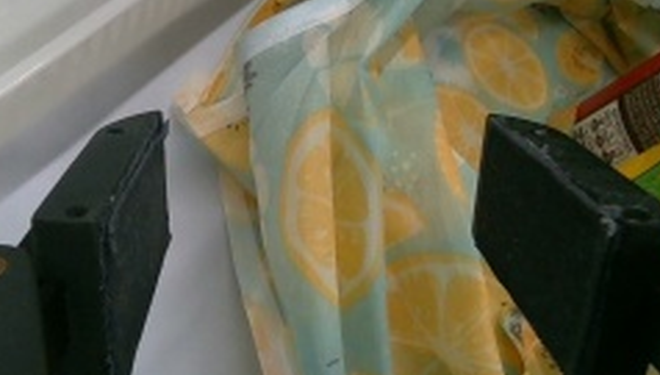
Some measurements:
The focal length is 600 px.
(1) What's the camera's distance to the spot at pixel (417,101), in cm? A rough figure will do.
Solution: Roughly 16 cm from the viewpoint.
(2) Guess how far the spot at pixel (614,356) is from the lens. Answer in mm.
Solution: Maybe 81 mm.
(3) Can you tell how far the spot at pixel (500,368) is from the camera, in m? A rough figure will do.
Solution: Close to 0.15 m.
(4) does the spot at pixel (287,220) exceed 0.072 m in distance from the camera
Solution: yes
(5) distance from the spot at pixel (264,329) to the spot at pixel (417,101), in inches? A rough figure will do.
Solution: roughly 3 in
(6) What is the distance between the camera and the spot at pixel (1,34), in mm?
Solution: 174 mm.
